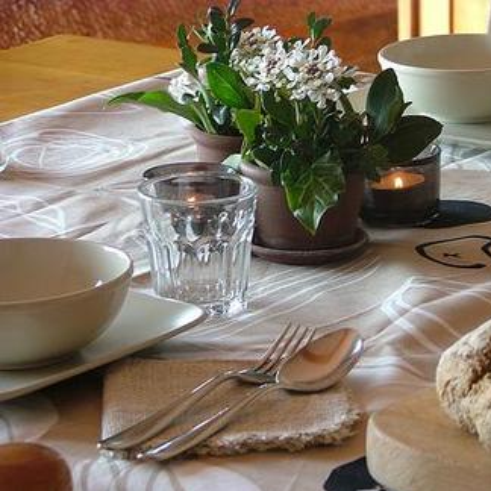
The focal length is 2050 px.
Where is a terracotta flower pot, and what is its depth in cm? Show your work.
Location: (290, 228)
Edges: (256, 209), (356, 225)
Apparent span = sqrt((356 - 256)**2 + (225 - 209)**2) = 101 px
Real span ~ 7.9 cm
Depth = focal length * real span / apparent span = 2050 * 7.9 / 101 = 160.3 cm
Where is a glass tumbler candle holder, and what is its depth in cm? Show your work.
Location: (199, 234)
Edges: (185, 164), (215, 314)
Apparent span = sqrt((215 - 185)**2 + (314 - 164)**2) = 153 px
Real span ~ 11.4 cm
Depth = focal length * real span / apparent span = 2050 * 11.4 / 153 = 152.7 cm
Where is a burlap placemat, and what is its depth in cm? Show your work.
Location: (247, 428)
Edges: (105, 391), (356, 428)
Apparent span = sqrt((356 - 105)**2 + (428 - 391)**2) = 254 px
Real span ~ 16.3 cm
Depth = focal length * real span / apparent span = 2050 * 16.3 / 254 = 131.6 cm
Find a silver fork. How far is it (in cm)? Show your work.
Location: (208, 385)
Edges: (99, 447), (314, 331)
Apparent span = sqrt((314 - 99)**2 + (447 - 331)**2) = 244 px
Real span ~ 16.1 cm
Depth = focal length * real span / apparent span = 2050 * 16.1 / 244 = 135.3 cm
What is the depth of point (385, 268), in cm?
158.7
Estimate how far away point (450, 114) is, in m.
1.887
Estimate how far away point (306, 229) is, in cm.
156.5
